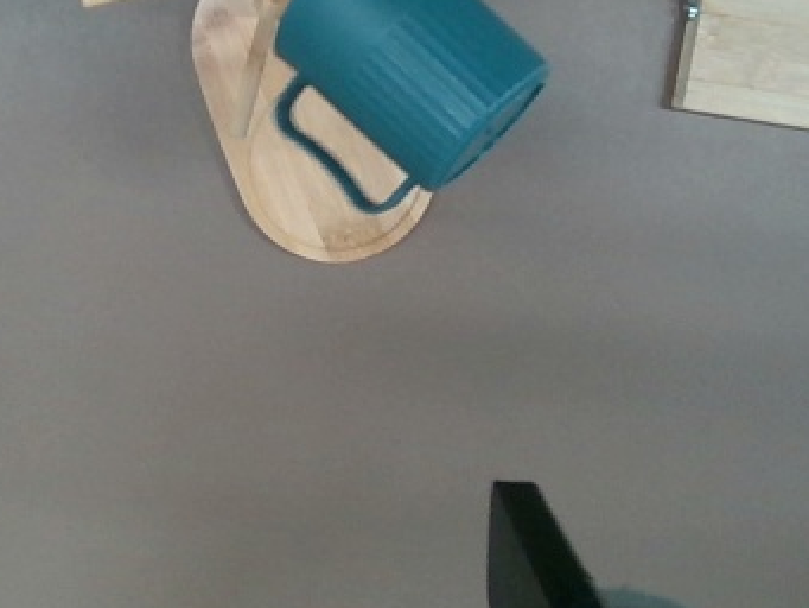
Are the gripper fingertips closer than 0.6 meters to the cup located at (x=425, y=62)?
Yes.
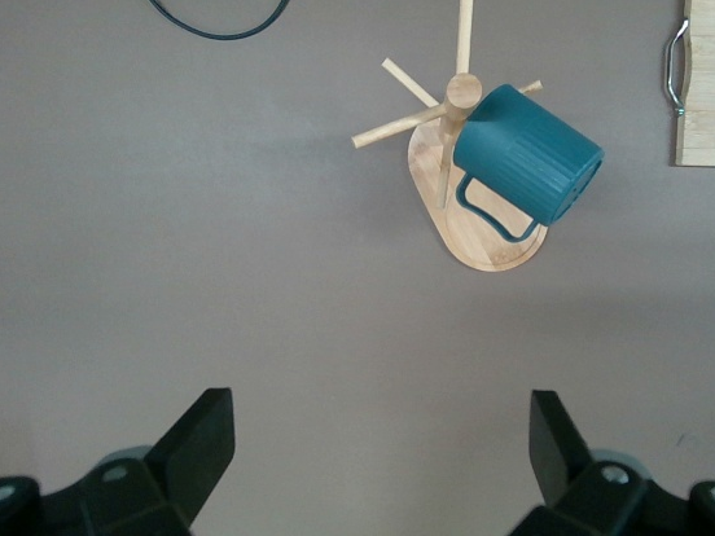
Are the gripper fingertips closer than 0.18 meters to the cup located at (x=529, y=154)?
No.
